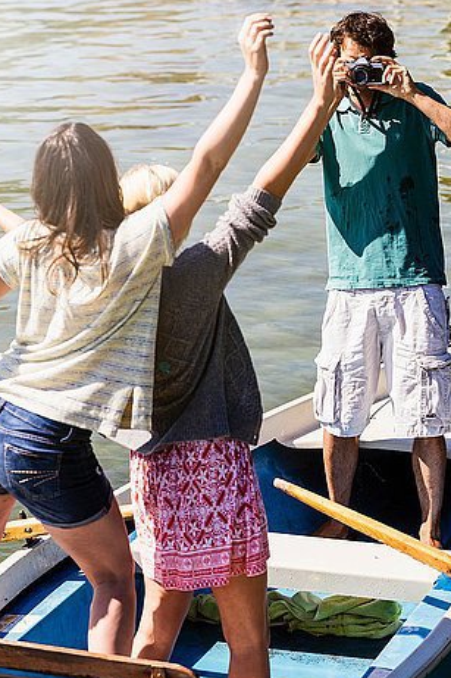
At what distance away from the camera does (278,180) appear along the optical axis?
25.4 ft

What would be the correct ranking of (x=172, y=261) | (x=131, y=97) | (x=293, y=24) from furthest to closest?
(x=293, y=24) → (x=131, y=97) → (x=172, y=261)

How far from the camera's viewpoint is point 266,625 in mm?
8415

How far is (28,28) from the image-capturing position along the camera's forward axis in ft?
151

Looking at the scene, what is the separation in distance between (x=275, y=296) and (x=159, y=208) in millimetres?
14379

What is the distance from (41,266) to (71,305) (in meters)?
0.13

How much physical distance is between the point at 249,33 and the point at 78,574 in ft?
12.6

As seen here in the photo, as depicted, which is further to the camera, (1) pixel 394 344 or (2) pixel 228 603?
(1) pixel 394 344

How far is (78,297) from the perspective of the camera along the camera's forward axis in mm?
7637

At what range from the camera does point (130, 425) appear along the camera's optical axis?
7759mm

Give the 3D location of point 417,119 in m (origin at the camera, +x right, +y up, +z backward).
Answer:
(0.68, 0.78, -10.91)

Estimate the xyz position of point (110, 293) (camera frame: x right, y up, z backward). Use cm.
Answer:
(-28, 11, -761)

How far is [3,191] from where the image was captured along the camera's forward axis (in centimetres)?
2801

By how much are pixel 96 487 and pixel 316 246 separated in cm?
1630

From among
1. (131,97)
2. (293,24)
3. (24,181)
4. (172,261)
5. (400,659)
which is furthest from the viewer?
(293,24)

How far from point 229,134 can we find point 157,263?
0.36 m

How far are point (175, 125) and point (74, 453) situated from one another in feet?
81.9

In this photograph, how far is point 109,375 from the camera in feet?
25.3

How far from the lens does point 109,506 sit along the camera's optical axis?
26.4ft

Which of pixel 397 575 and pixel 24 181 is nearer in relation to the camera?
pixel 397 575

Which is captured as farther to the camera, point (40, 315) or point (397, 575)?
point (397, 575)

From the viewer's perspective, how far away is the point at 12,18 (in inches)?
1882

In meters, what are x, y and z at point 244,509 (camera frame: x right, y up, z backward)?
(0.05, -0.45, -8.10)
